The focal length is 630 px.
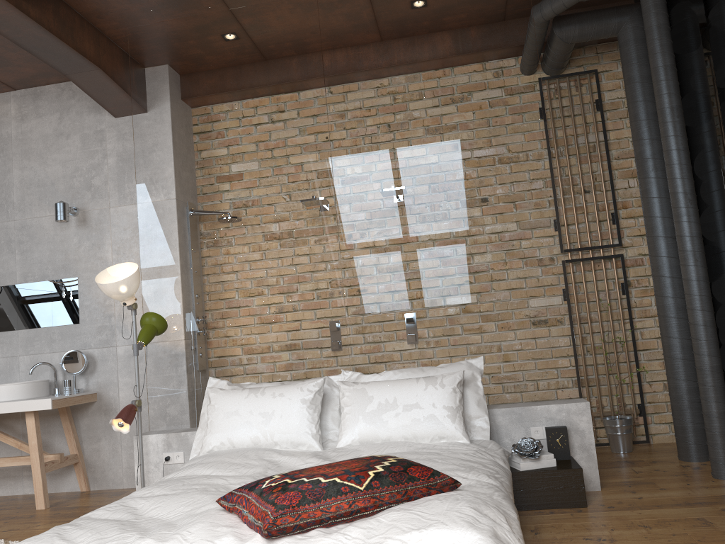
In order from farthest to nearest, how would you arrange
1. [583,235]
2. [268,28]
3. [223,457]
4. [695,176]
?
[583,235] > [268,28] > [695,176] > [223,457]

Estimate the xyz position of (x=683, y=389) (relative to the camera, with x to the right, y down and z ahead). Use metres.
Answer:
(2.08, 0.76, 4.06)

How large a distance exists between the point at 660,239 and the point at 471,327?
1427 millimetres

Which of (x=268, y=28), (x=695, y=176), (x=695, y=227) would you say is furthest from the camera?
(x=268, y=28)

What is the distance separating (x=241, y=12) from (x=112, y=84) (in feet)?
3.78

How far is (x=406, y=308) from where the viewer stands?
4.03 meters

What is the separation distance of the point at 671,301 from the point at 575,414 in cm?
114

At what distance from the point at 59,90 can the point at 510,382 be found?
4367mm

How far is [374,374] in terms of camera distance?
3716 mm

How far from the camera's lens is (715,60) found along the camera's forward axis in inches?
139

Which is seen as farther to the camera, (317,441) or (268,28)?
(268,28)

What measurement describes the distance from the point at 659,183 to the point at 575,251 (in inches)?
33.1

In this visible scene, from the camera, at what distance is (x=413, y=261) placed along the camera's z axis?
404 centimetres

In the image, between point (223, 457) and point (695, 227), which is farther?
point (695, 227)

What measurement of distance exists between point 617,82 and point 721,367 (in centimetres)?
248

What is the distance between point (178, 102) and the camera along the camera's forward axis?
442cm

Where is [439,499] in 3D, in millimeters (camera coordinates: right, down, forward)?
(254, 751, 2079)

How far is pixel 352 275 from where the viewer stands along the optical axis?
4.10 metres

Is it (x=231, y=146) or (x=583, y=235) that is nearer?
(x=231, y=146)

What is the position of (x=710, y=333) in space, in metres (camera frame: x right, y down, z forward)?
(2.00, 0.35, 3.61)

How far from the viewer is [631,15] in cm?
433

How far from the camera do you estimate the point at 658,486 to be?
3.52 m

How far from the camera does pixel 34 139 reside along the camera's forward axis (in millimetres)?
5301
